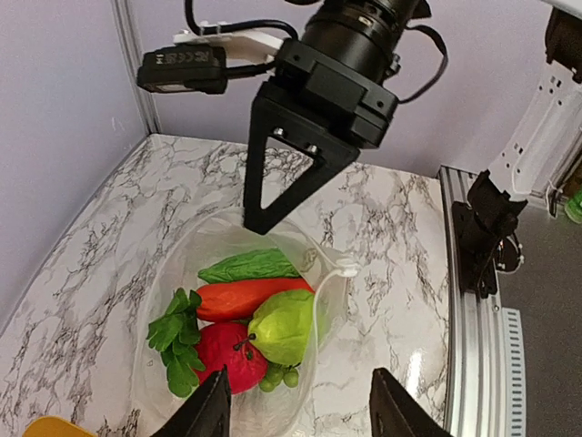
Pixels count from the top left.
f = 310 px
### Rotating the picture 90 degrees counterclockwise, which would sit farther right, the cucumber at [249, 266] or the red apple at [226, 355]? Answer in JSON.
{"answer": "the red apple"}

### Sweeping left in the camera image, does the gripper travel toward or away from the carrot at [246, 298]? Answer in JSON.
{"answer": "toward"}

